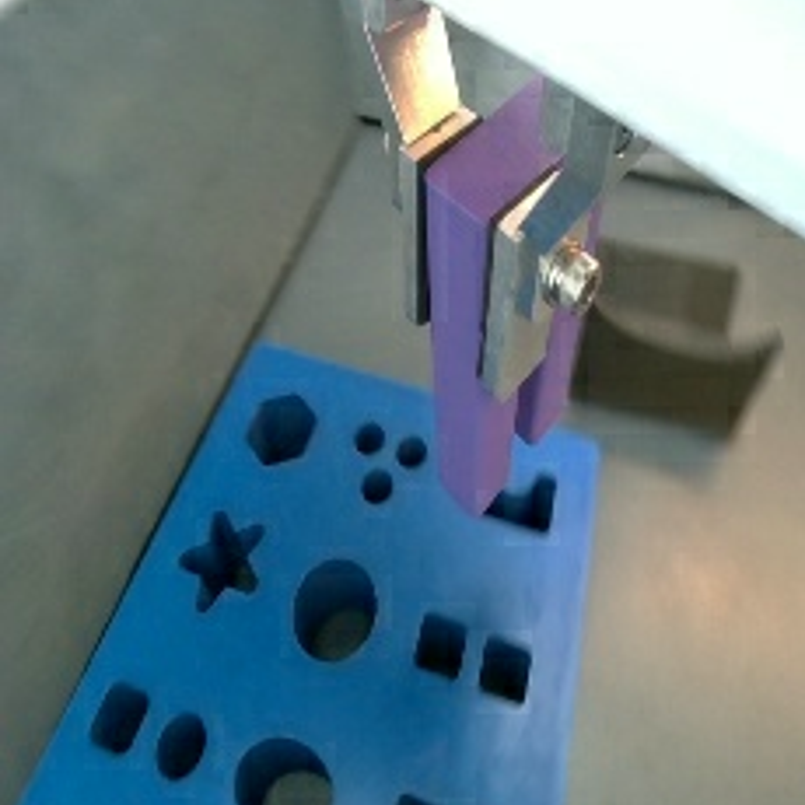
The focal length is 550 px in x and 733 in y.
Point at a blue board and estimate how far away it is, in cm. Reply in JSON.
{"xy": [316, 666], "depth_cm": 26.7}
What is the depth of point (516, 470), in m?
0.32
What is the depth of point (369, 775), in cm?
24.4
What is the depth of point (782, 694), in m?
0.31
